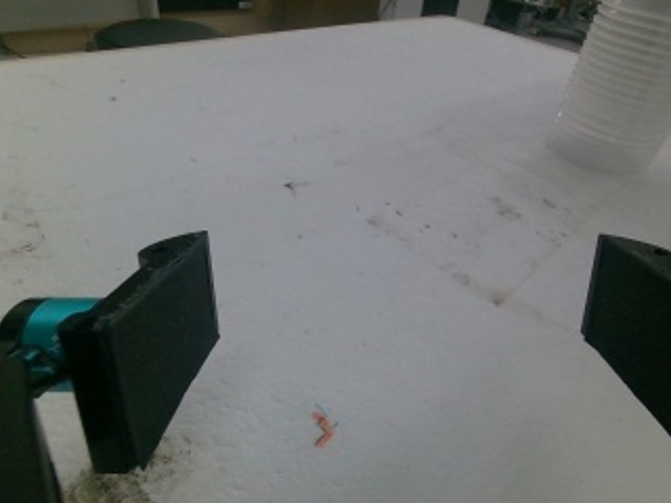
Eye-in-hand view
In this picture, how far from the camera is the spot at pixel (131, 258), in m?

0.187 m

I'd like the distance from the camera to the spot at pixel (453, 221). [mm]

230 mm

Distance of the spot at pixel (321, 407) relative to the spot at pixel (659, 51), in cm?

26.7 cm

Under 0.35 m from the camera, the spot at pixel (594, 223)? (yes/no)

Yes

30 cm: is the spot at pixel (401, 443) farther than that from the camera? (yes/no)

No

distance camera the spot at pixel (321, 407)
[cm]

14.1 cm

